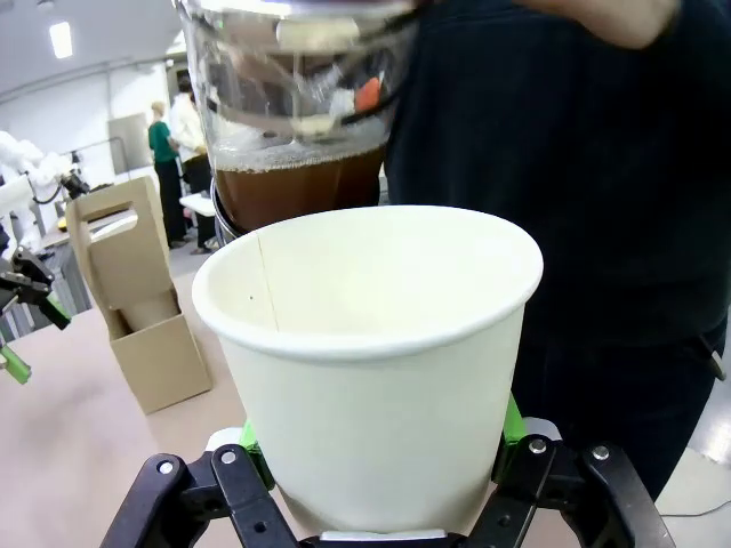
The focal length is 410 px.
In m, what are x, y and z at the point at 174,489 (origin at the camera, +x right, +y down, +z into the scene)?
(-0.045, 0.049, 0.083)

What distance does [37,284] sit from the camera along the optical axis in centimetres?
35.3

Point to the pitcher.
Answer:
(297, 103)

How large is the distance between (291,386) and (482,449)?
0.156 ft

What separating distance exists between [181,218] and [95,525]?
438.9 centimetres

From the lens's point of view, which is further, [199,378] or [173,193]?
[173,193]

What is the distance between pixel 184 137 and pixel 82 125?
106.30 inches

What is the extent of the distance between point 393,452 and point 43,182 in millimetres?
2240

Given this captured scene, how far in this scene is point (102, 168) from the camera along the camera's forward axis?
504.6 cm

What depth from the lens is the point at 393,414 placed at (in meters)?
0.071

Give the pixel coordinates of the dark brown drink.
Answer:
(297, 188)

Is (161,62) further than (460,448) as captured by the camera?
Yes

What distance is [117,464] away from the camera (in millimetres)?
312

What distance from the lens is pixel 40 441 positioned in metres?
0.336

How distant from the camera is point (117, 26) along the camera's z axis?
3.309m

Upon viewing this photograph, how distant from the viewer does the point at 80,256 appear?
0.352 meters

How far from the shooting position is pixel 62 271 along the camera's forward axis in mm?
1635

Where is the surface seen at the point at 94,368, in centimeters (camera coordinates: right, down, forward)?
(-36.9, 11.7, 47.7)

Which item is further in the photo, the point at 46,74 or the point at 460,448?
the point at 46,74

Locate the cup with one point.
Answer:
(377, 365)
